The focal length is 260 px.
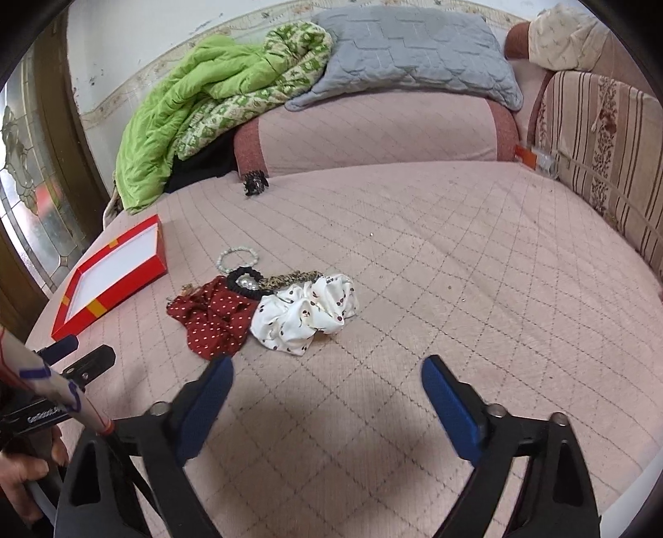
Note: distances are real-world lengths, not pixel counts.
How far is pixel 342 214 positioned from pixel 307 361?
24.5cm

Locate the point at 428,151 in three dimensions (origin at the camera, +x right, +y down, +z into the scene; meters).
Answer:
(0.253, -0.336, 0.539)

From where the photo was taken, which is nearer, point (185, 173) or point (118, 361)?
point (118, 361)

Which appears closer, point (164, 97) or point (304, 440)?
point (304, 440)

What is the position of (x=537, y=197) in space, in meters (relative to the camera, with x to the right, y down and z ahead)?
(0.406, -0.171, 0.344)

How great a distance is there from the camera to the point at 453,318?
20.6 centimetres

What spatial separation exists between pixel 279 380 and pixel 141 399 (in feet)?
0.49

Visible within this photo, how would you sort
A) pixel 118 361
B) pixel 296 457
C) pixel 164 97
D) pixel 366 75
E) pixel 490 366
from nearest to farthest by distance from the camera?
pixel 296 457 < pixel 490 366 < pixel 118 361 < pixel 366 75 < pixel 164 97

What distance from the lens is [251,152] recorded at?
590mm

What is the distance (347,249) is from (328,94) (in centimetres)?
46.9

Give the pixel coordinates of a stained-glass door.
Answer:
(29,178)

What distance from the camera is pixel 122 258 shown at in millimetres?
404

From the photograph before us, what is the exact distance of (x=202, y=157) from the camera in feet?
2.04

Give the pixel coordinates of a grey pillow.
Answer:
[406,54]

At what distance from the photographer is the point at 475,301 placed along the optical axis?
215mm

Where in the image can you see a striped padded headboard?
(601, 137)

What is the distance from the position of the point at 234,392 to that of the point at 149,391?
0.10 meters

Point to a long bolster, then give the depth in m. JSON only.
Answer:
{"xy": [373, 133], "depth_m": 0.532}

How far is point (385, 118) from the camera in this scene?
512 mm

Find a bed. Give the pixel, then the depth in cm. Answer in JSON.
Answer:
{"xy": [456, 257], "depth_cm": 26.5}

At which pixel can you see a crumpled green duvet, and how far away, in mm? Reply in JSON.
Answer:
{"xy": [199, 108], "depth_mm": 571}

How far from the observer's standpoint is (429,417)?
0.480 ft

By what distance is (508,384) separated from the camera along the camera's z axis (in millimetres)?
148
